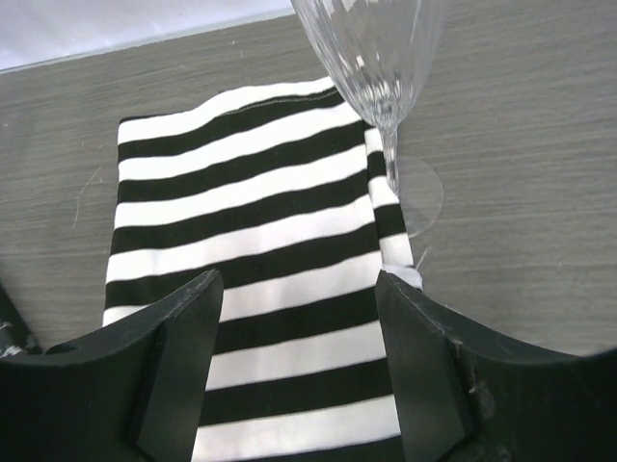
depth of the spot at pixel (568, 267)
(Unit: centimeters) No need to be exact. 20 cm
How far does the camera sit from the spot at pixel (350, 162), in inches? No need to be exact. 10 in
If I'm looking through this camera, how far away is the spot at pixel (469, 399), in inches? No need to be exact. 3 in
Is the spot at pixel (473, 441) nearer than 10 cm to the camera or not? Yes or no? yes
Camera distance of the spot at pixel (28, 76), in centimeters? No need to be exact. 39 cm
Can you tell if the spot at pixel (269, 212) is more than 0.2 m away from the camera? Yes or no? yes
